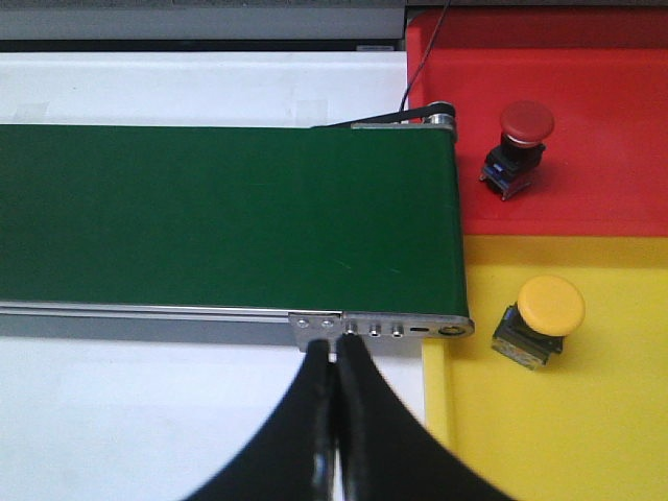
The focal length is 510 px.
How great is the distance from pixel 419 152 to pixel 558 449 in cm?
21.8

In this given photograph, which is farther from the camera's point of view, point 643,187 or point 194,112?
point 194,112

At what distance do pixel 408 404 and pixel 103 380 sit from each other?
8.61 inches

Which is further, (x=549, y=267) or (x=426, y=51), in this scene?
(x=426, y=51)

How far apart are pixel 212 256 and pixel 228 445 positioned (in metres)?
0.128

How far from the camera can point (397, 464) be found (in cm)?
6.7

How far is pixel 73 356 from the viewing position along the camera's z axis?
38.4cm

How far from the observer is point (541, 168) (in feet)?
1.461

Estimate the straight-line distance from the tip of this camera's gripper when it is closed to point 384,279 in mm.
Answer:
212

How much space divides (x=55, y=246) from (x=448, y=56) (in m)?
0.396

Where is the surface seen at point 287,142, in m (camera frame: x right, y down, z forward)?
(-0.032, -0.072, 0.385)

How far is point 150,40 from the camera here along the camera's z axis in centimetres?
54.8

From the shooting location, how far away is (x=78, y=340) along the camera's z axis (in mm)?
390

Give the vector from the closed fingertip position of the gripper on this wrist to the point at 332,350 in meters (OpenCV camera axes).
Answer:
(-0.002, 0.022, 0.134)

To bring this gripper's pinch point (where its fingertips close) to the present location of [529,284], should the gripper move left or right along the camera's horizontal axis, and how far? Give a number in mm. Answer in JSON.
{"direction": "right", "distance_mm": 117}

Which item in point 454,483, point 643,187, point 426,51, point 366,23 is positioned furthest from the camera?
point 366,23

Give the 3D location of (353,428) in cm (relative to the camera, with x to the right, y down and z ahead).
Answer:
(0.3, 2.9, 7.8)

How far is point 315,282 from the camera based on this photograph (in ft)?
1.075

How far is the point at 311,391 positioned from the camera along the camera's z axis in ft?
0.288

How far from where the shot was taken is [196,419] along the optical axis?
35.8 cm

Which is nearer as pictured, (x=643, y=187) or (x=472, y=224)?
(x=472, y=224)

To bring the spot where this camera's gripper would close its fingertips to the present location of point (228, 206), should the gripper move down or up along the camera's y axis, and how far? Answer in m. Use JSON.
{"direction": "up", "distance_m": 0.055}

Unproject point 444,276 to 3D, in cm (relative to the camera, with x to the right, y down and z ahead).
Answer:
(7.2, 2.4, 32.5)

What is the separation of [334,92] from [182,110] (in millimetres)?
151

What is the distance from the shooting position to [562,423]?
1.116 feet

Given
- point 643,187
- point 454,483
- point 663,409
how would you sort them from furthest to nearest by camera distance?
1. point 643,187
2. point 663,409
3. point 454,483

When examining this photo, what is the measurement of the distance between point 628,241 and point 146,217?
1.130ft
